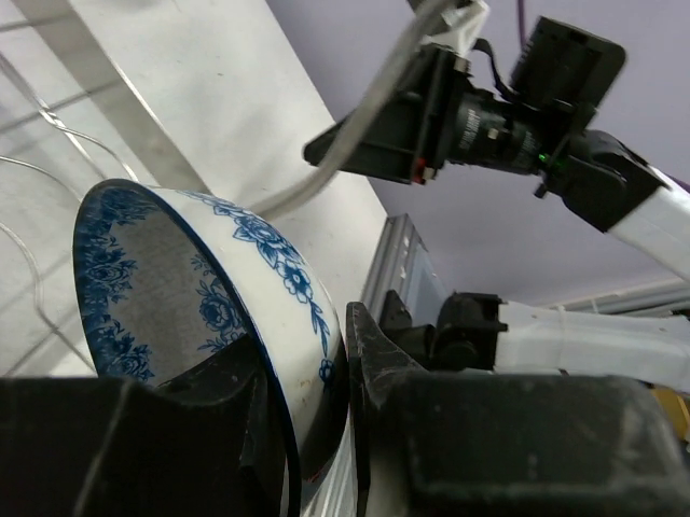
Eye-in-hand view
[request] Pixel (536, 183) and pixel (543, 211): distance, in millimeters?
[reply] 54 mm
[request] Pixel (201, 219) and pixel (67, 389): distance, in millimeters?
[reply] 67 mm
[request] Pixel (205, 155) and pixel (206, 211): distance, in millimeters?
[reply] 294 mm
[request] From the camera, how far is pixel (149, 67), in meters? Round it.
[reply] 0.34 m
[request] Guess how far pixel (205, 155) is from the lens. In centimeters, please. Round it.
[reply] 37 cm
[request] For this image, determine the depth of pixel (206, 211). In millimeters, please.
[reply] 101 mm
